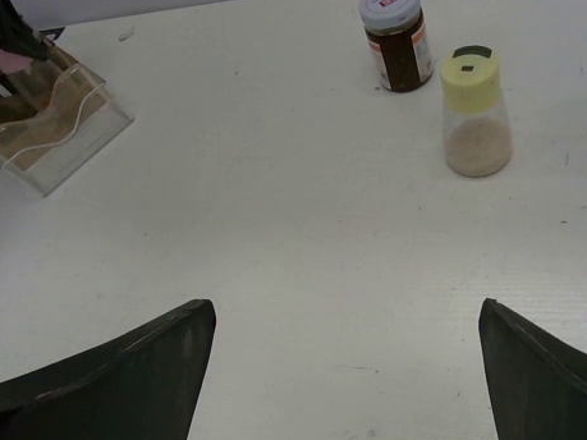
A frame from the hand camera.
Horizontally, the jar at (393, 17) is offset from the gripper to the right.
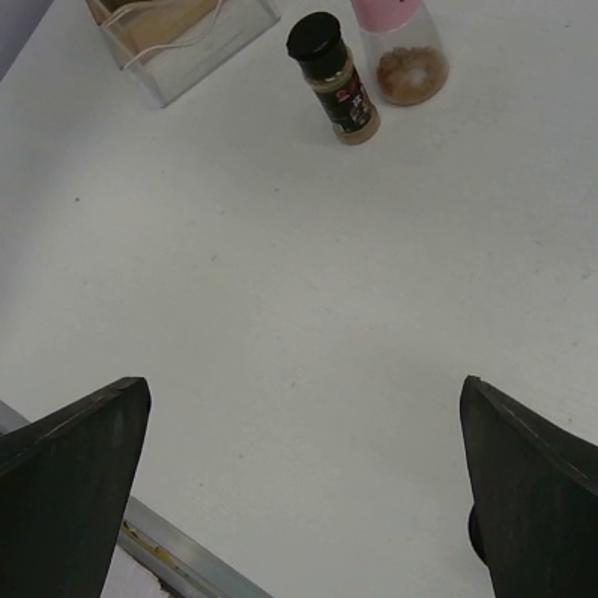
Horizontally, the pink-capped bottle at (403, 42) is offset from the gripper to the right.
